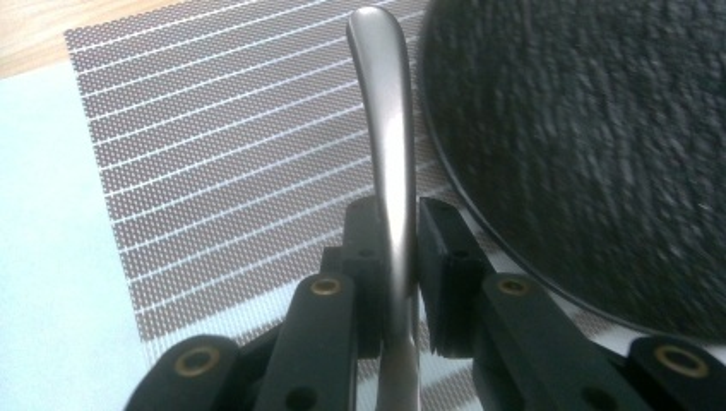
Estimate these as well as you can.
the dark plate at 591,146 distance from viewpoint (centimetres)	16
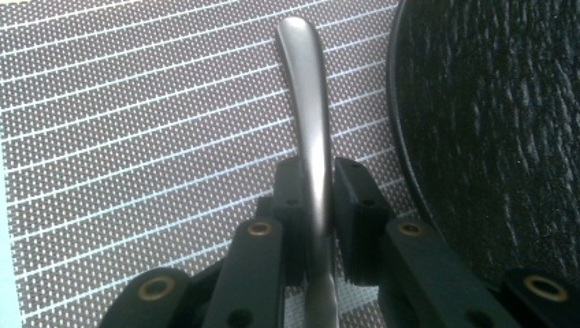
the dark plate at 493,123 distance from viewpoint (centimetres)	11
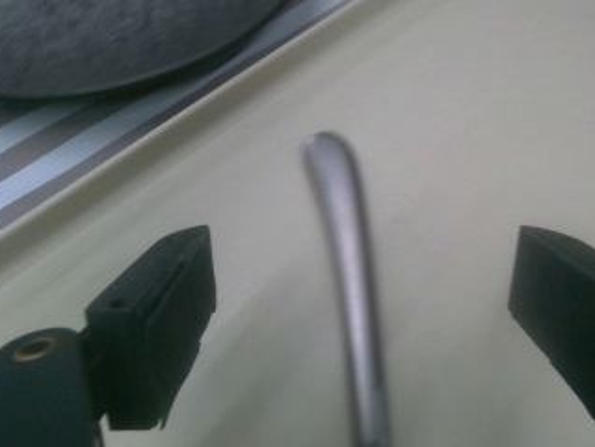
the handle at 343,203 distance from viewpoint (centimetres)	15
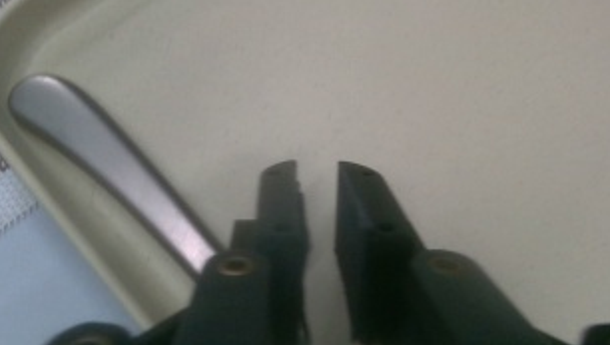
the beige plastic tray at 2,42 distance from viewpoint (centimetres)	12
